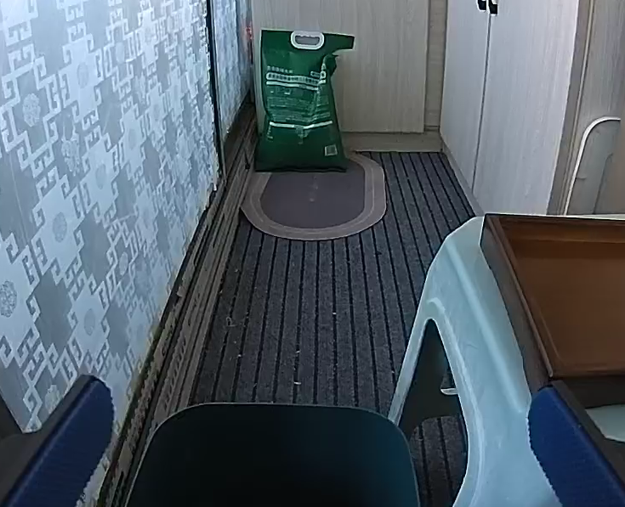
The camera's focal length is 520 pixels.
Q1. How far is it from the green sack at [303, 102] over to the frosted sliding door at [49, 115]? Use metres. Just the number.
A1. 1.114

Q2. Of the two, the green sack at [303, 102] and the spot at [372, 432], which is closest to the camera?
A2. spot at [372, 432]

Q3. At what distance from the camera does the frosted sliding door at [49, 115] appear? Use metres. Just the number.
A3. 0.421

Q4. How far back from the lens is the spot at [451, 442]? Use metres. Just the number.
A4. 0.733

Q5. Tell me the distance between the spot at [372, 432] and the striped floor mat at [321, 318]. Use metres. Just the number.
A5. 0.550

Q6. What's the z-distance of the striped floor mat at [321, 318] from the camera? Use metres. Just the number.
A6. 0.990

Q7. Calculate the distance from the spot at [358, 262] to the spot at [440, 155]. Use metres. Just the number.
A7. 0.686

